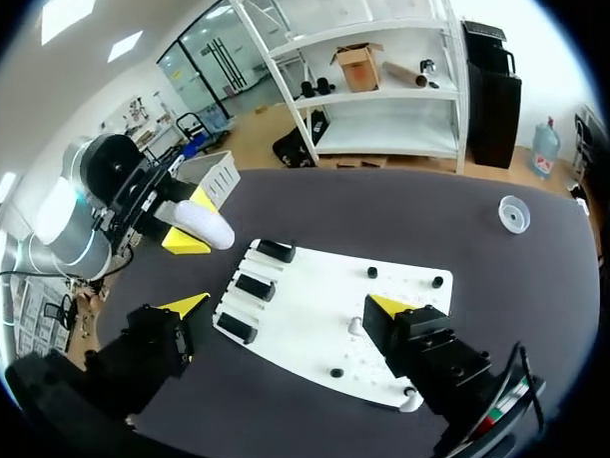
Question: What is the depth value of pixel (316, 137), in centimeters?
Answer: around 164 cm

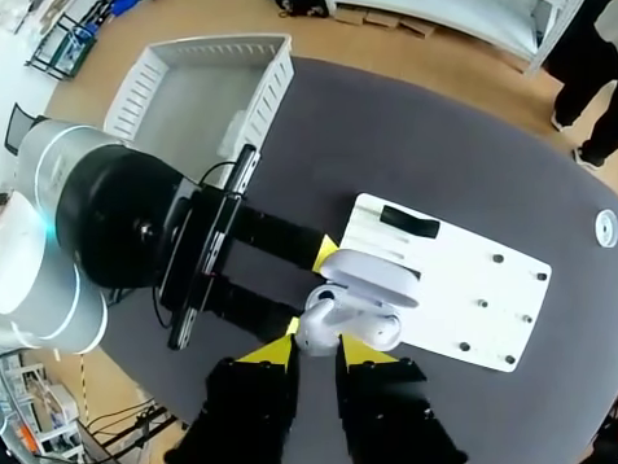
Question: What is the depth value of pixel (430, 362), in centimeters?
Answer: around 30 cm

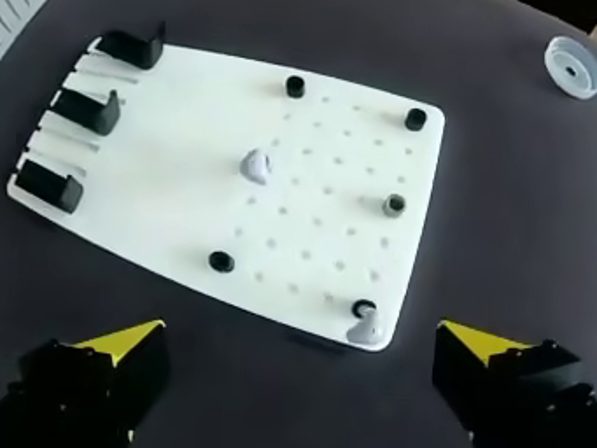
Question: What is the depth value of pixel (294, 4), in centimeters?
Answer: around 27 cm

